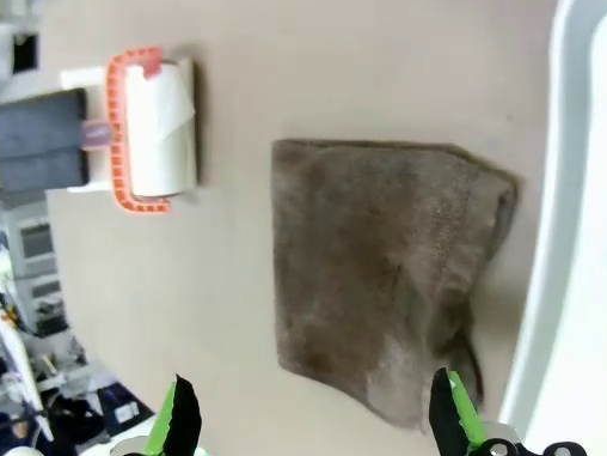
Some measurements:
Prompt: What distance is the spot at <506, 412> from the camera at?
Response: Approx. 19.2 cm

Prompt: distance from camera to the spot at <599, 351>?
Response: Approx. 17.9 cm

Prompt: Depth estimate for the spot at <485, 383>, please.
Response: Approx. 22.8 cm

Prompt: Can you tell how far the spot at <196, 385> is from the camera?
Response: Approx. 44.9 cm

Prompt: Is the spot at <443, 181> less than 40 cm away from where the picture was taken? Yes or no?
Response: Yes

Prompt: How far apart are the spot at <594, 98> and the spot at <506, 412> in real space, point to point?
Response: Approx. 15.8 cm

